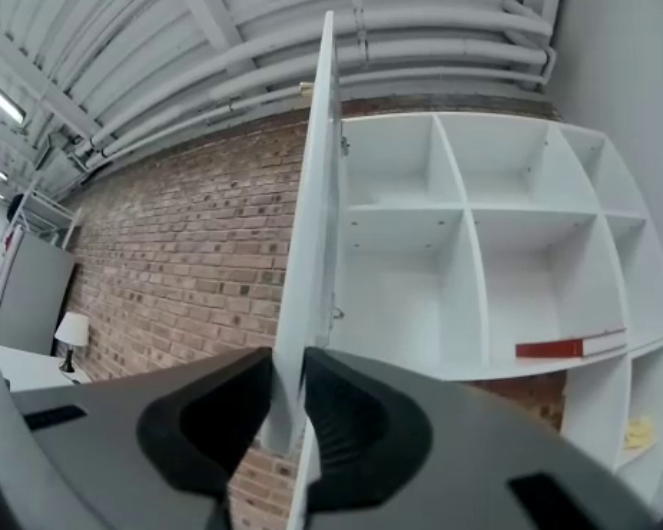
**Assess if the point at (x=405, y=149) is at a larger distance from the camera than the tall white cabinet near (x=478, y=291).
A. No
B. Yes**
B.

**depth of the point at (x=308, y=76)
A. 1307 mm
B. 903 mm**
B.

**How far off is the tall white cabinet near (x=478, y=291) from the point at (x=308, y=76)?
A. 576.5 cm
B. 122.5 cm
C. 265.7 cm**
B.

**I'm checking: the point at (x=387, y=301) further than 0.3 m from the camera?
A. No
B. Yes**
B.

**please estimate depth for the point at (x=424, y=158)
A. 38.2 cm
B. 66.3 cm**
B.

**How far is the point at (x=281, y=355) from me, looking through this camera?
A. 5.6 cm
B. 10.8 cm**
B.

